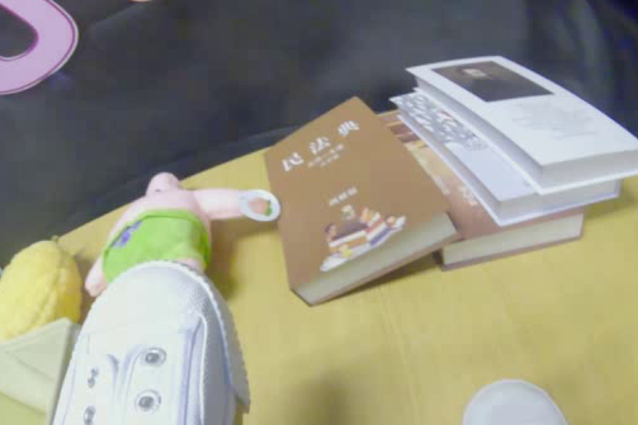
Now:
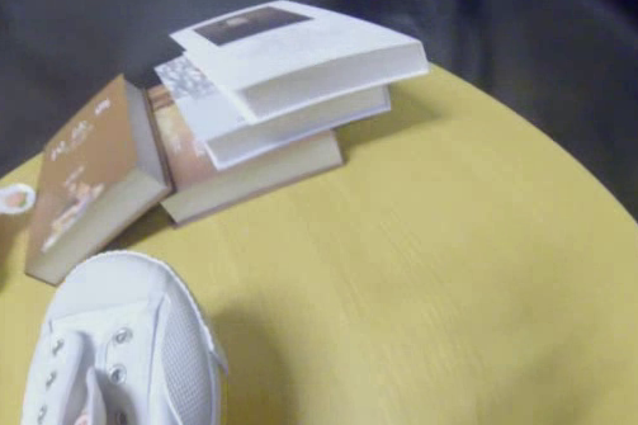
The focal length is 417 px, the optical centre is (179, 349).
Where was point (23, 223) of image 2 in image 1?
[253, 231]
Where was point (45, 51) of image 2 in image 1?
[251, 53]
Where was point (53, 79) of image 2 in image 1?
[256, 83]
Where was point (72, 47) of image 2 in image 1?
[280, 54]
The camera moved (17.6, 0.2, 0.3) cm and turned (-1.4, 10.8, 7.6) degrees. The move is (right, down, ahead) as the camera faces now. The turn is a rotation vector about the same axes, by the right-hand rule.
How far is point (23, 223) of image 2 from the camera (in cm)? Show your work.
Same point in image 1: (253, 231)
Lens distortion: too large to triangulate
Depth ≈ 49.8 cm
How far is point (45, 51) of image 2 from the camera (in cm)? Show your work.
Same point in image 1: (251, 53)
Lens distortion: too large to triangulate
Depth ≈ 50.6 cm
